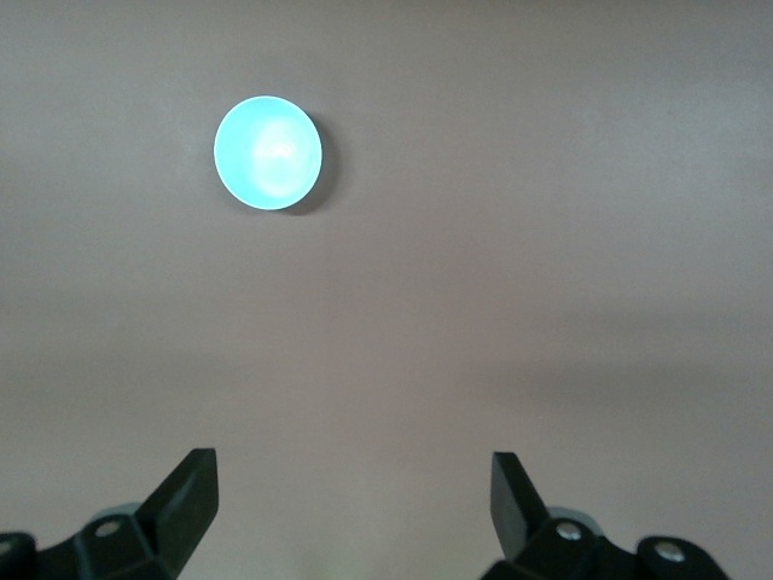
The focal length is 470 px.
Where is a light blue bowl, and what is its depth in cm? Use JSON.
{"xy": [267, 139], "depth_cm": 54.3}
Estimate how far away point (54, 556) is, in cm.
10.3
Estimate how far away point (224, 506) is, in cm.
64.4
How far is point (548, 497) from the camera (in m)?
0.611
